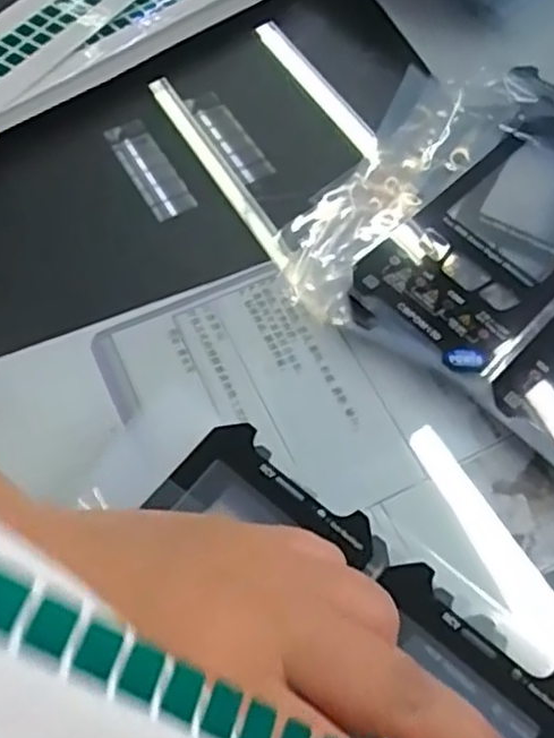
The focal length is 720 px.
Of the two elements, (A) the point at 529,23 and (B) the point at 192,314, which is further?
(A) the point at 529,23

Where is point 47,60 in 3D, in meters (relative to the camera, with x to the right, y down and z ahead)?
(-0.118, -0.158, 0.358)

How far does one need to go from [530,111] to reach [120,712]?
339 millimetres

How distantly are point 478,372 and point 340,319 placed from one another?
0.06 metres

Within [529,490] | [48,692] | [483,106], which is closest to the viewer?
[48,692]

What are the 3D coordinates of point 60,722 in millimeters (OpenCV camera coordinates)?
(-35, 56, 120)

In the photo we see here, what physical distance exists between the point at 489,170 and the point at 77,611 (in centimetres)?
29.2

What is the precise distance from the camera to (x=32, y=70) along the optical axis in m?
0.35

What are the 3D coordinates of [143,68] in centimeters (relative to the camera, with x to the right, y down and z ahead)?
(-7.1, -16.1, 37.4)

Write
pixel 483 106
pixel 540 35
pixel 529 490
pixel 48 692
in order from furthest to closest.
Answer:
pixel 540 35 > pixel 483 106 > pixel 529 490 > pixel 48 692

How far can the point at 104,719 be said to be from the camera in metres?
0.12

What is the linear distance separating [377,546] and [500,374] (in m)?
0.09

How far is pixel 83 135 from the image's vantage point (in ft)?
1.22

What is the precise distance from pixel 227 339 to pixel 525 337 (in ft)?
0.41

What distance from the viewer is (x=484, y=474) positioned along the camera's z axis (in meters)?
0.29

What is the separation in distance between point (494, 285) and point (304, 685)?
0.20 m

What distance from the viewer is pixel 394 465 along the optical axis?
294mm

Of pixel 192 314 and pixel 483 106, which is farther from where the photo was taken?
pixel 483 106

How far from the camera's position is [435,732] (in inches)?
7.27

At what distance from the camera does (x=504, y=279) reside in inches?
12.43

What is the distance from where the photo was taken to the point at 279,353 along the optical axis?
0.31 meters

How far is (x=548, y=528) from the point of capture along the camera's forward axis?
0.942 feet
